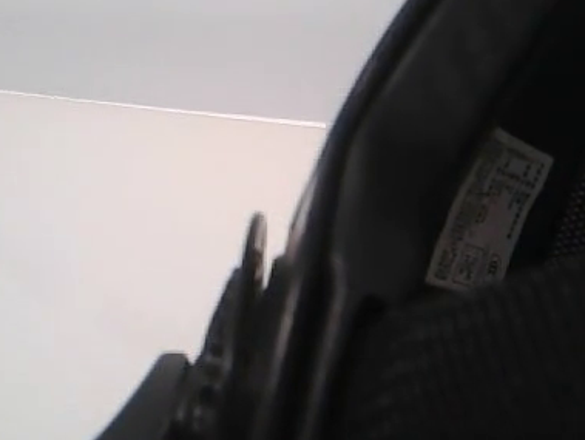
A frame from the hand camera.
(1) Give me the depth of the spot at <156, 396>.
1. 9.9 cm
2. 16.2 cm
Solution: 1
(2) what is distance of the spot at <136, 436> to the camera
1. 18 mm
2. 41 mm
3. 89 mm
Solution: 3
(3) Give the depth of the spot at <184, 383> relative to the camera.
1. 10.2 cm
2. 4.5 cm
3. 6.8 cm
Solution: 1
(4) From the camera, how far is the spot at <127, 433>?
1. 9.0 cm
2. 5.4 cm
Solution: 1
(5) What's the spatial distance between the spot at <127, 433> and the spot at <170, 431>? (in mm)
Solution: 5 mm.
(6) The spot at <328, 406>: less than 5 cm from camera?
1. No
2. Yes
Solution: 1
